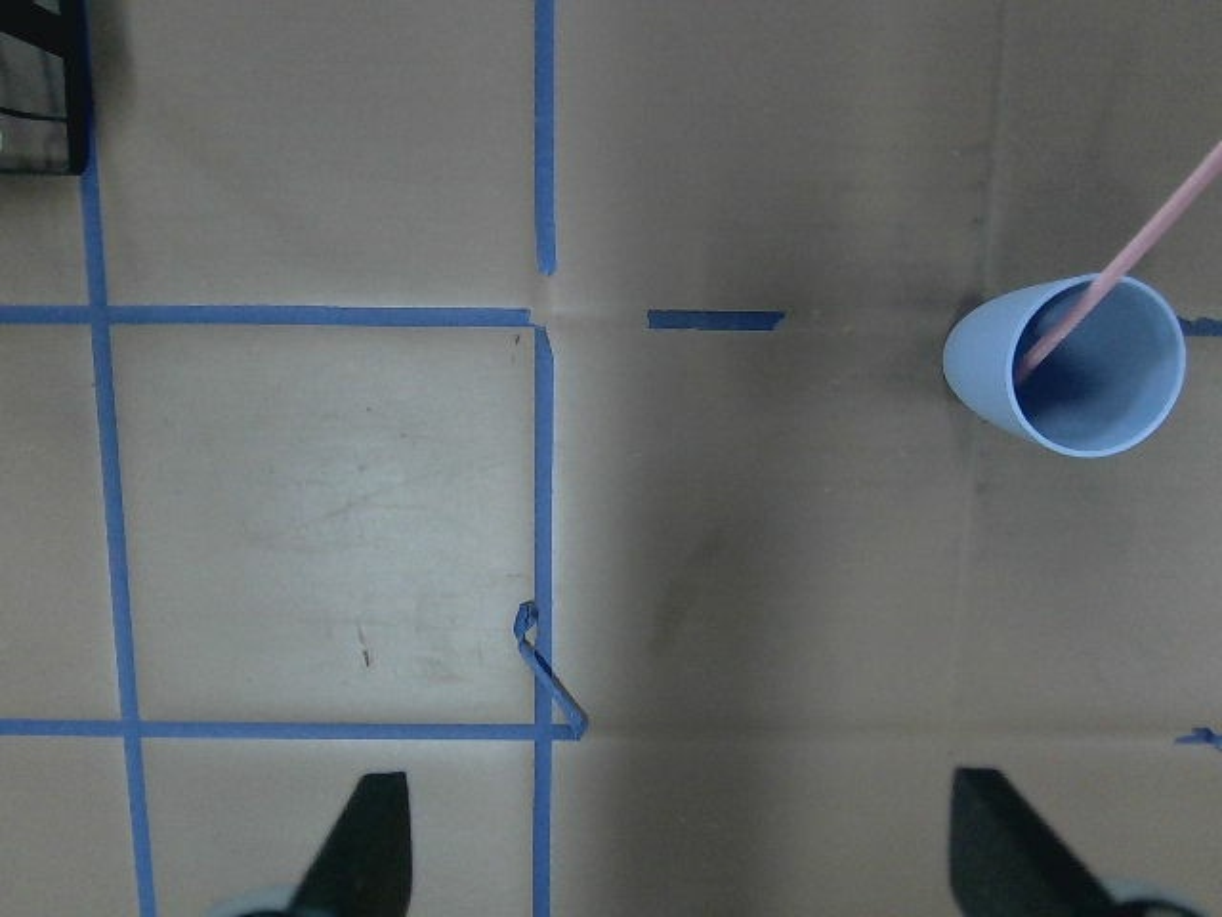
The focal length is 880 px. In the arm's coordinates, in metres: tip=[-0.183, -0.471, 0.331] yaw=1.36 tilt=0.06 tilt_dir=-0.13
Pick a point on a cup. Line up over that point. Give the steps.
Cup: pixel (1066, 369)
Where the gripper would land: (635, 468)
Gap right in the image ~ 0.221 m
Gap up in the image ~ 0.054 m
Image right, in the arm's axes = (cos(yaw), sin(yaw)) = (cos(1.36), sin(1.36)) = (0.209, 0.978)
Image up, in the arm's axes = (-sin(yaw), cos(yaw)) = (-0.978, 0.209)
Move = gap right * image right + gap up * image up = 0.221 * (0.209, 0.978) + 0.054 * (-0.978, 0.209) = (-0.007, 0.227) m
New position = tip + move = (-0.183, -0.471) + (-0.007, 0.227) = (-0.190, -0.244) m
Distance to move = sqrt((-0.007)**2 + 0.227**2) = 0.227 m
Lined up before the move (within 0.02 m)? 0.227 >= 0.02, so no
